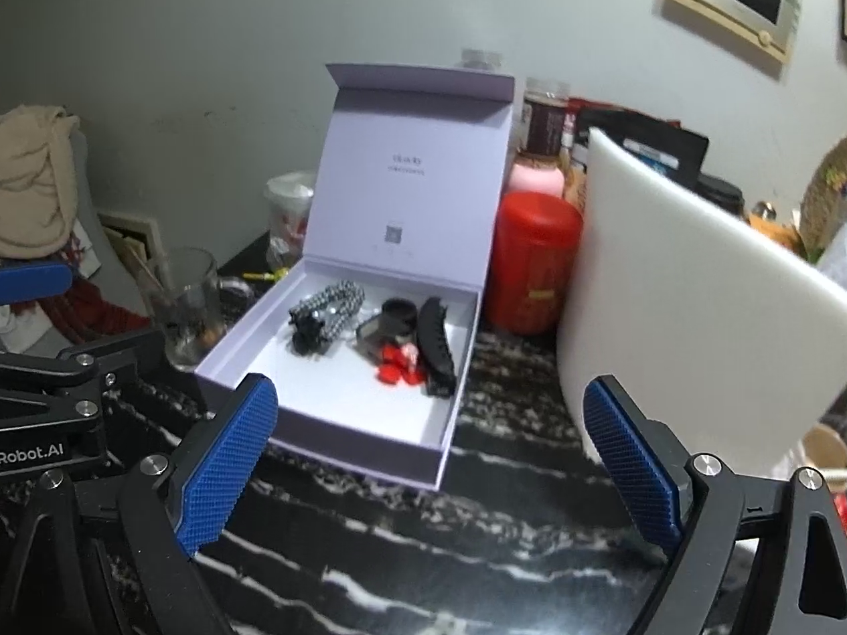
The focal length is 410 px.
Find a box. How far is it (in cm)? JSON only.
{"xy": [414, 146], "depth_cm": 47.7}
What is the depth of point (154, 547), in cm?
4.5
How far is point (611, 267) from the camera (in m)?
0.329
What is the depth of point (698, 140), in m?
0.333
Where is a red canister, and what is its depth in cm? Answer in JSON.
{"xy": [537, 230], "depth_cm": 42.2}
